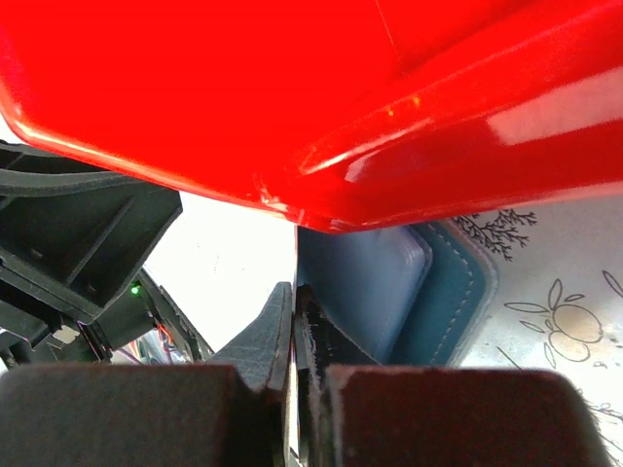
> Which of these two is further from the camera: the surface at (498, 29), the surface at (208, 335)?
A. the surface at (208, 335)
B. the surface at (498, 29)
A
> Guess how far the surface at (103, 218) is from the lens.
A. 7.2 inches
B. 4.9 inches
A
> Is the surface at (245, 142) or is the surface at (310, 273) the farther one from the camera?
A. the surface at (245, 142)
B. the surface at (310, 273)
B
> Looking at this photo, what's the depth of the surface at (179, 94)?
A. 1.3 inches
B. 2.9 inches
B
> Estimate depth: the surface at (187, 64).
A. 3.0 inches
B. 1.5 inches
A
